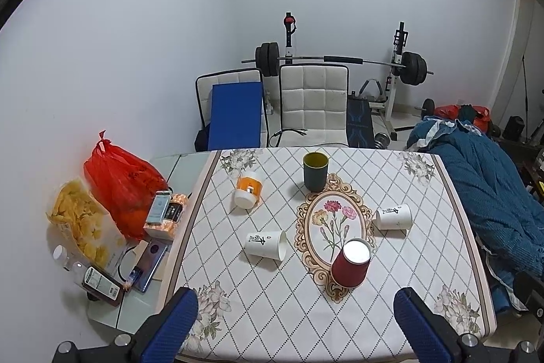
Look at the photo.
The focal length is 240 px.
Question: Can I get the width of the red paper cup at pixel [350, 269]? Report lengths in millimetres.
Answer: About 73 mm

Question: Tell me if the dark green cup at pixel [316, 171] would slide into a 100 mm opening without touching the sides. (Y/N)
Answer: Y

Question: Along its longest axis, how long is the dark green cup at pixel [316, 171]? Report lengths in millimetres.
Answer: About 122 mm

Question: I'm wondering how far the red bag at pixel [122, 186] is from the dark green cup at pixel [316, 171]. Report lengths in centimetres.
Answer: About 57.5 cm

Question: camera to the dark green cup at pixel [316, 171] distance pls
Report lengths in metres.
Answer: About 0.656 m

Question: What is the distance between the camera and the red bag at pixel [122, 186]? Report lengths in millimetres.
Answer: About 576 mm

